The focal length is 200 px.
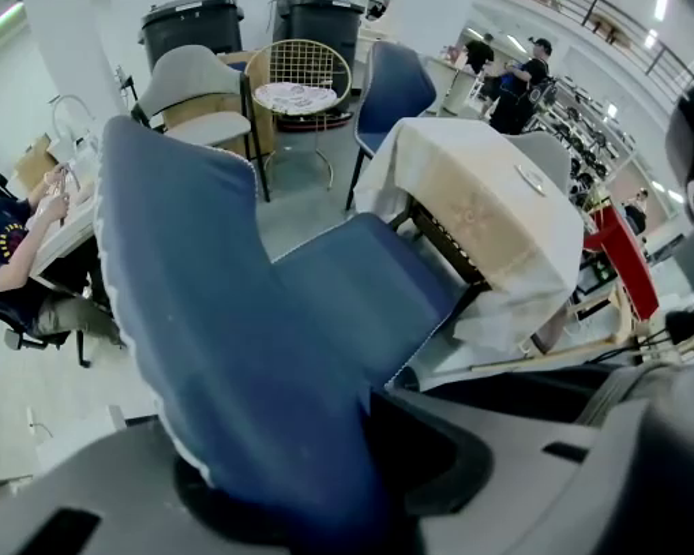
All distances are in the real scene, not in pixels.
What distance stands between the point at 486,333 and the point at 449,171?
1.559ft

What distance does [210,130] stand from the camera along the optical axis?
660mm

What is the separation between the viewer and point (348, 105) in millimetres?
1630

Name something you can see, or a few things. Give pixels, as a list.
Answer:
- blue chair [243, 337]

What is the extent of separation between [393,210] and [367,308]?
1.741 ft

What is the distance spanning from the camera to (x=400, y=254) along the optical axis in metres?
0.546

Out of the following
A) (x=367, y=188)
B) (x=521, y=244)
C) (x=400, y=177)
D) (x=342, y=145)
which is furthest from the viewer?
(x=342, y=145)

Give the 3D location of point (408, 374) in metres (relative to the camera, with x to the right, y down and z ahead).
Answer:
(0.260, 0.400, 0.789)

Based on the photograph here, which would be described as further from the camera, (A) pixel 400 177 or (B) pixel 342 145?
(B) pixel 342 145

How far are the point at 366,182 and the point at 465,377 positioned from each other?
0.962 m

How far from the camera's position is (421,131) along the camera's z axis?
0.466 metres

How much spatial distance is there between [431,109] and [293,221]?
289.0cm

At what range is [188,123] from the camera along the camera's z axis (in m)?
0.685

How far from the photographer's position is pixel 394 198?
27.73 inches

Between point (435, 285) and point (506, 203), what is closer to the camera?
point (506, 203)

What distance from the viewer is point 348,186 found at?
48.93 inches

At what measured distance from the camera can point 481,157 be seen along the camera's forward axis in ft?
1.543

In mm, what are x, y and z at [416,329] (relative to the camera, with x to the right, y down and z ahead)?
(151, 111, 425)
